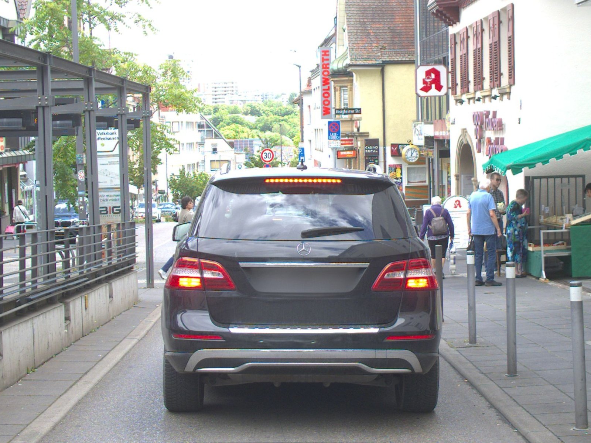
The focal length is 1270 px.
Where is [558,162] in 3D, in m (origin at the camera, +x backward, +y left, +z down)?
(-20.48, -4.25, -0.95)

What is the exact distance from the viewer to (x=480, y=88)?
2935 cm

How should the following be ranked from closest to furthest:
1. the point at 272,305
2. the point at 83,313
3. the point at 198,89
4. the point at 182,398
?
the point at 272,305 < the point at 182,398 < the point at 83,313 < the point at 198,89

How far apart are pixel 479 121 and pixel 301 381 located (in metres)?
22.4

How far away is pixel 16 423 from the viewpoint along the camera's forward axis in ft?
27.9

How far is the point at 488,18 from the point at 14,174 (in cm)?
3216

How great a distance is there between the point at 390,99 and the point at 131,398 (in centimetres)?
4997

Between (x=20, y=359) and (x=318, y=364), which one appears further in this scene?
(x=20, y=359)

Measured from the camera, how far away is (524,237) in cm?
2205

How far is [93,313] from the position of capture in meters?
13.4

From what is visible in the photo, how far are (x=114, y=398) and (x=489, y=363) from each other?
11.9 feet

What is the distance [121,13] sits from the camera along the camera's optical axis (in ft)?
84.0

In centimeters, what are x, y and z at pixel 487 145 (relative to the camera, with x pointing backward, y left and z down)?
(-2866, -434, -171)

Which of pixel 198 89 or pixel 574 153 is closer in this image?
pixel 574 153

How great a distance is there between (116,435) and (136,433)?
22cm

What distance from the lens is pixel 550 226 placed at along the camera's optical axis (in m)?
23.4

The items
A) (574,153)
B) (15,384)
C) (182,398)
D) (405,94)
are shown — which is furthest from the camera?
(405,94)

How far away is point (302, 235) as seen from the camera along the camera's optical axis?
26.8ft

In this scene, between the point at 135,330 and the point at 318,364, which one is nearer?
the point at 318,364

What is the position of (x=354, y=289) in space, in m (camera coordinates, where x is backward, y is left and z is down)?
(-8.03, -0.38, 0.43)

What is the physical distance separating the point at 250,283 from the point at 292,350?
502 mm

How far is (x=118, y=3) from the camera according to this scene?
25.8 metres

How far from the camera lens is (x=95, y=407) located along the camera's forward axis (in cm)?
924
